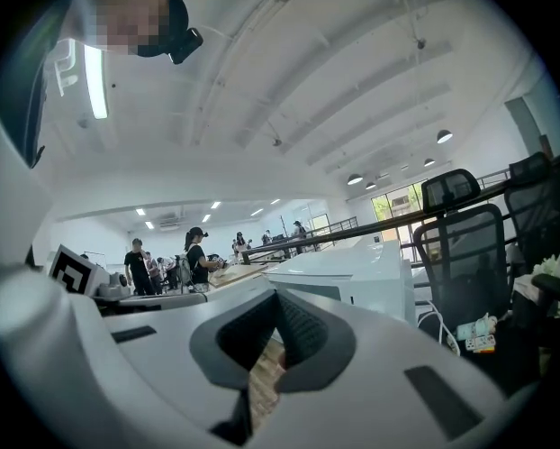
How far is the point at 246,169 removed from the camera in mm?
3260

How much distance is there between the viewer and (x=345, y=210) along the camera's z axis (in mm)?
5342

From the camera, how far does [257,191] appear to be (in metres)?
3.324

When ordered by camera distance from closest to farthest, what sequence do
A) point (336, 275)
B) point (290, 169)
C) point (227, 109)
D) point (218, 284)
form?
point (336, 275) → point (218, 284) → point (227, 109) → point (290, 169)

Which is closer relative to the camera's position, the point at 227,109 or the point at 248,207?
the point at 227,109

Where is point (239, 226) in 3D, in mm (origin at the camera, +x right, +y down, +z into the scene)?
(-1497, 86, 4966)

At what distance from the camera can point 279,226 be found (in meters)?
5.161

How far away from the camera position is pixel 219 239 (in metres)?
4.694

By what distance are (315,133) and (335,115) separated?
75.8 centimetres

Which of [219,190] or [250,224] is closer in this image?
[219,190]

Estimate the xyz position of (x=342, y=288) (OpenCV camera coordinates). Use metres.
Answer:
(0.147, 0.149, 0.289)

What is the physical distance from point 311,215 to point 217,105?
4.456 metres

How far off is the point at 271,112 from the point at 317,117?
55.22 inches

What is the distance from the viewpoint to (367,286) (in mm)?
222

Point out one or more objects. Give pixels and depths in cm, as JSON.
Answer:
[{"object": "microwave", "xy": [349, 270], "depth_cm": 29.0}]

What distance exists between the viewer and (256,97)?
1979 millimetres

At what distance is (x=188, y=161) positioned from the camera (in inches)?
93.48

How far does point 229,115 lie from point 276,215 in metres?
3.703
